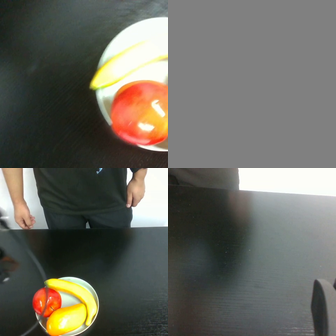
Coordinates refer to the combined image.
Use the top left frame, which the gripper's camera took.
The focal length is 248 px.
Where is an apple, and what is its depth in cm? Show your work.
Position in the image: (143, 112)
Edge pixels: (136, 144), (146, 80)
Apparent size = sqrt((146 - 136)^2 + (144 - 80)^2) = 65 px
Real size: about 7.7 cm
Depth = focal length * real size / apparent size = 248 * 7.7 / 65 = 29.4 cm
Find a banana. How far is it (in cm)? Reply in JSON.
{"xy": [144, 57], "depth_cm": 34.8}
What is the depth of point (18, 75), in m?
0.383
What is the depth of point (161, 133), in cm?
28.2
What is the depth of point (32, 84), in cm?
38.0
